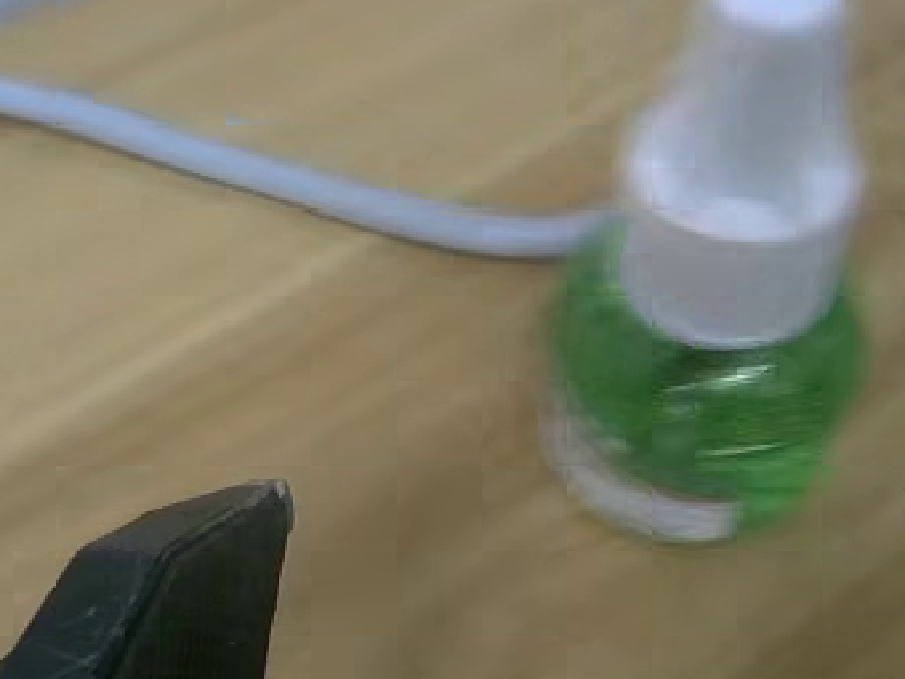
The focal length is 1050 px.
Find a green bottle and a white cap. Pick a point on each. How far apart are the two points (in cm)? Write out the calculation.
Green bottle: at (706, 336), depth ≈ 12.5 cm
White cap: at (741, 171), depth ≈ 10.9 cm
Offset in the image plane ≈ 1.6 cm
Depth offset = 12.5 − 10.9 = 1.6 cm
Distance = √(offset in the image plane² + depth offset²) = √(1.6² + 1.6²) = 2.3 cm
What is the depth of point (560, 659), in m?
0.156
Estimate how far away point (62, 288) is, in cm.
19.3
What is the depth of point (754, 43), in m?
0.098
